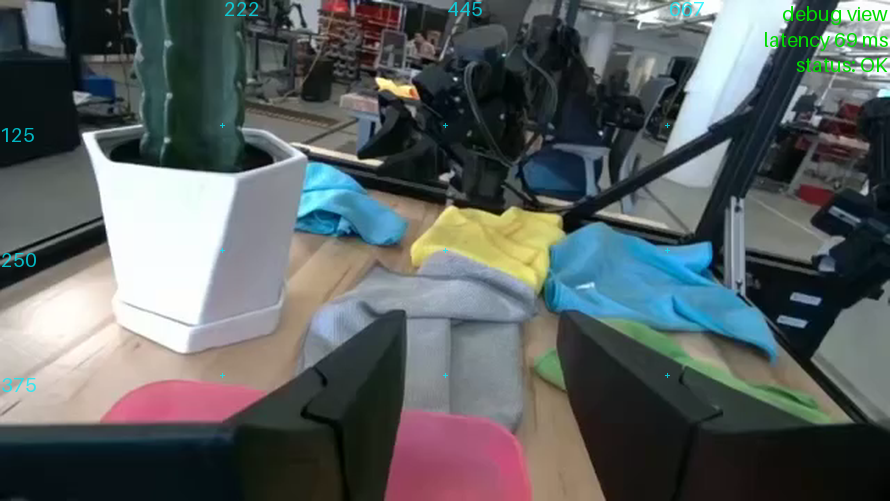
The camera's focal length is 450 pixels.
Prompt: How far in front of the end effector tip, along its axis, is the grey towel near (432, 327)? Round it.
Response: 24 cm.

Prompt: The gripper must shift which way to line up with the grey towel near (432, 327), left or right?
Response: Left.

